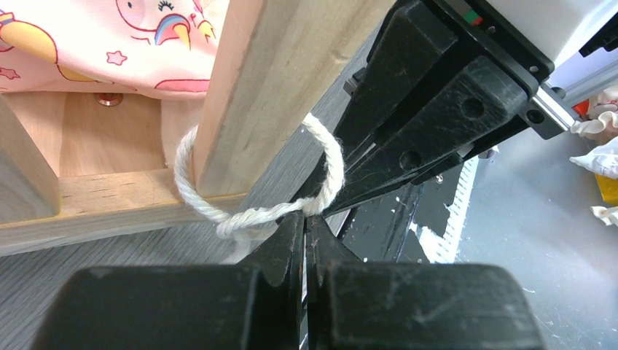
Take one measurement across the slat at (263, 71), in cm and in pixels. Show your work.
True size ≈ 2.7 cm
Edges: (221, 38), (310, 107)
Size in the image = √((310 − 221)² + (107 − 38)²) = 113 px
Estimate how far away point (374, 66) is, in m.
0.12
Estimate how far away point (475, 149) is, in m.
0.15
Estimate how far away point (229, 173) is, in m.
0.11
